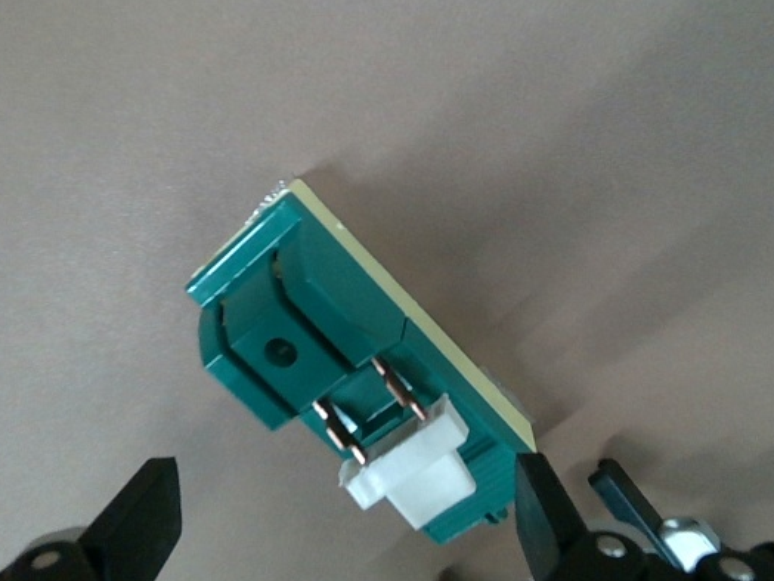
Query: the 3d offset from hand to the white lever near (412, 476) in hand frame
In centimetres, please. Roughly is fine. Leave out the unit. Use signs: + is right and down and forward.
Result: [+2, +0, +0]
